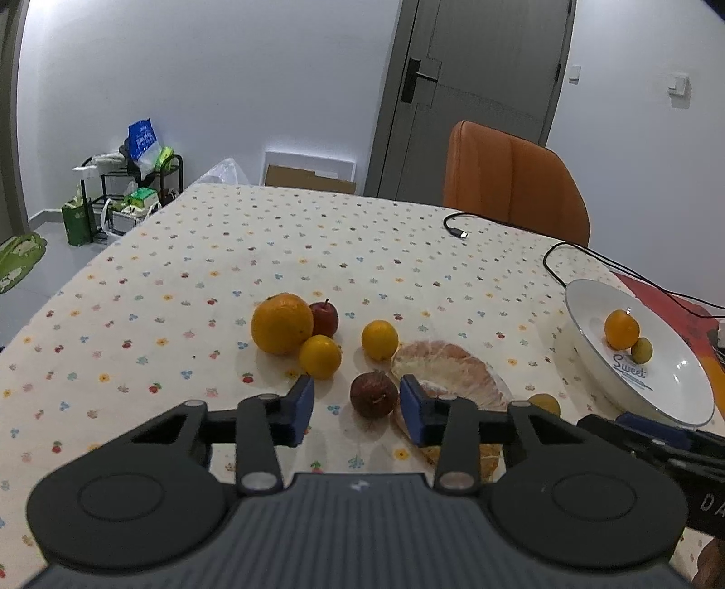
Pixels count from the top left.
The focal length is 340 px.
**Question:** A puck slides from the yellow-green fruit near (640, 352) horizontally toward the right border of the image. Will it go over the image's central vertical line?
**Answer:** No

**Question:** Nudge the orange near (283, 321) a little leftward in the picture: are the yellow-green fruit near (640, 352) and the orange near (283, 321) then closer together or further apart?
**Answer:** Further apart

